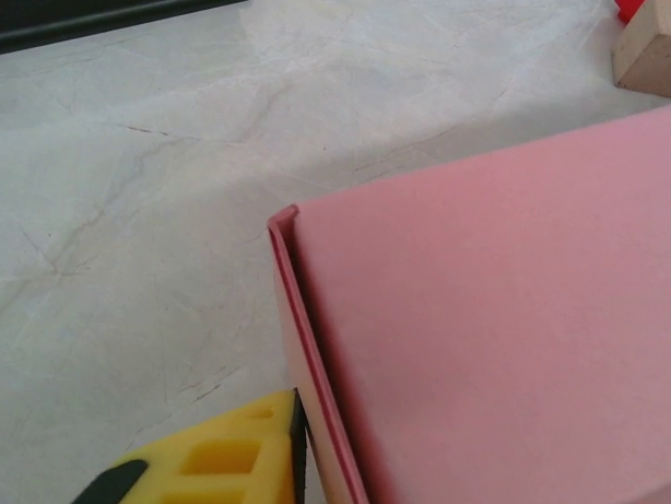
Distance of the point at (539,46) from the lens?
8.7 inches

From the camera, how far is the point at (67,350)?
5.5 inches

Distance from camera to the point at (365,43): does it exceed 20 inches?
no

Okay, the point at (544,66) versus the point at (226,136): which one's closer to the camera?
the point at (226,136)

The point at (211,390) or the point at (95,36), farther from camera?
the point at (95,36)

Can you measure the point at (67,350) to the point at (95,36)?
6.1 inches

